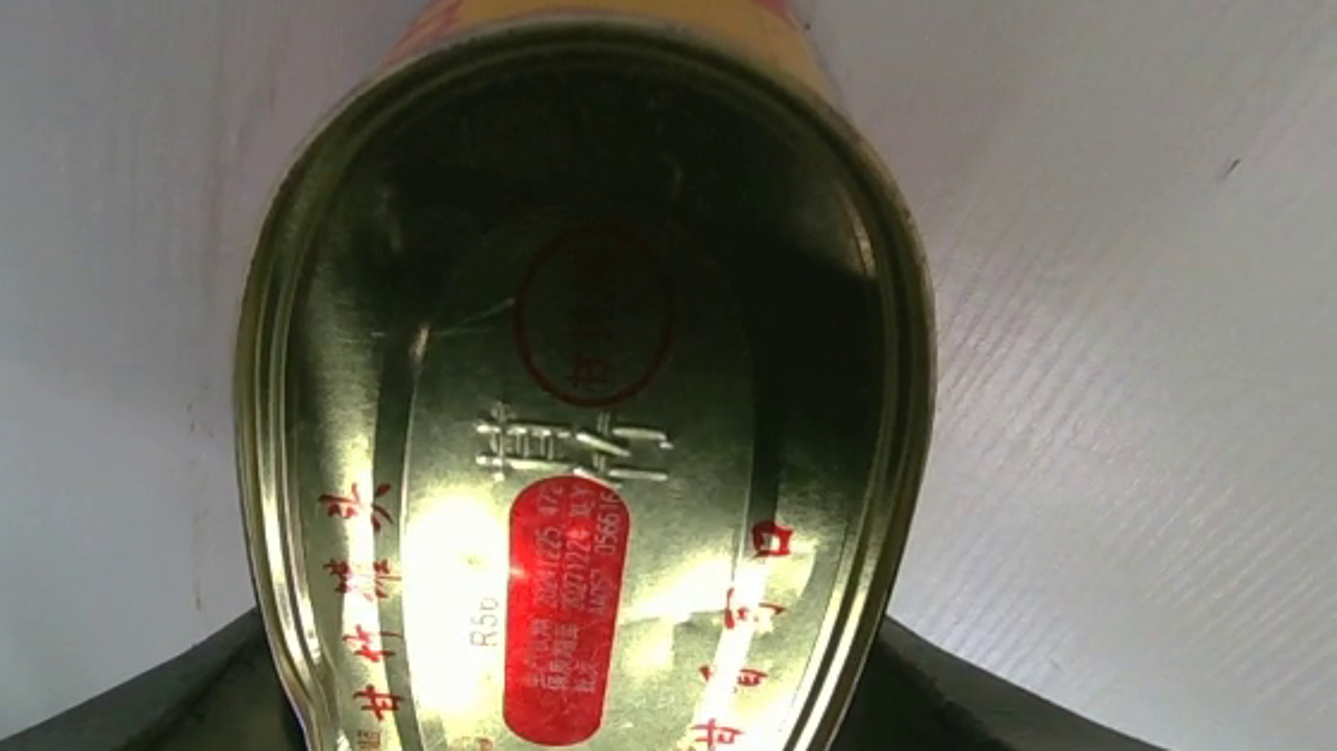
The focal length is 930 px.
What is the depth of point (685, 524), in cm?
8.9
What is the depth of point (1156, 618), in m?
0.164
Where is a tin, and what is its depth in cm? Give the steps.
Position in the image: (584, 352)
Endpoints: (240, 435), (929, 435)
Size in pixels = 929 - 240 = 689 px
Real size ≈ 6.4 cm
Depth = focal length · real size / size in pixels = 930 · 6.4 / 689 = 8.6 cm
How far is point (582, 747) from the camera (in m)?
0.101
